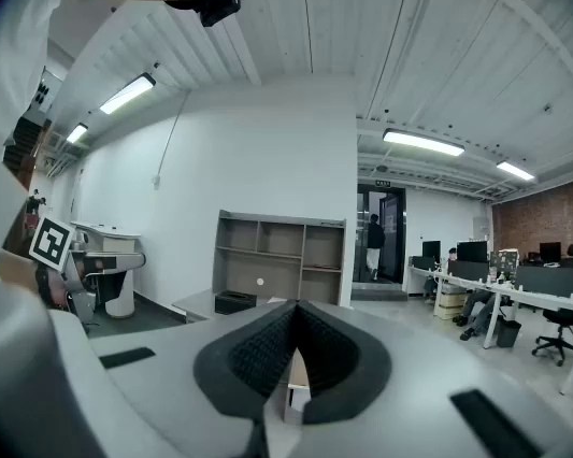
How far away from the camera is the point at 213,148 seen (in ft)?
4.557

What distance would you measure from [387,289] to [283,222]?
3.681m

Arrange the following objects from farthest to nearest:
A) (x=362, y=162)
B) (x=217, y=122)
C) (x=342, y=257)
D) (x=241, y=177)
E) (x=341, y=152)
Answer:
1. (x=362, y=162)
2. (x=217, y=122)
3. (x=241, y=177)
4. (x=341, y=152)
5. (x=342, y=257)

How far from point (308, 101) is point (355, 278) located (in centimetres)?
363.1

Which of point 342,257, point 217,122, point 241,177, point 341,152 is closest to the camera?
point 342,257

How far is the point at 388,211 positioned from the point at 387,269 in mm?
1453

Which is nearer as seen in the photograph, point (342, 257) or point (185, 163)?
point (342, 257)

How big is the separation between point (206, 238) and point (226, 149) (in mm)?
805

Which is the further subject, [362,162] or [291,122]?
[362,162]

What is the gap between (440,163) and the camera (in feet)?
7.563

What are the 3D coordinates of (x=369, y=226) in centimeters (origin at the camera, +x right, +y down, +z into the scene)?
(199.7, -5.7, 363.0)

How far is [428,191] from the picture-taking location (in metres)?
3.373

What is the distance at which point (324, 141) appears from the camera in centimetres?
120.4

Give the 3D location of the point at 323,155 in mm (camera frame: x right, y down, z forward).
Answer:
(285, -586, 1196)

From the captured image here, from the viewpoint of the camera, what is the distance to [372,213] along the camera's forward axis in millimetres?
3660

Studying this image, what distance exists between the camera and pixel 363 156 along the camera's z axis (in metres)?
2.557

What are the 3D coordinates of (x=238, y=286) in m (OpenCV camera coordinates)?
(-0.379, 0.447, 1.215)

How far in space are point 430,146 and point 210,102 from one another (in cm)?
275.5

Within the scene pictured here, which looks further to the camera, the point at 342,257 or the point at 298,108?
the point at 298,108

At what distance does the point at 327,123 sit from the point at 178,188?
1.506m

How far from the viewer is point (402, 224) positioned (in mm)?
3492

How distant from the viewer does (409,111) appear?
1.505m

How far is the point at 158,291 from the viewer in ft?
4.493
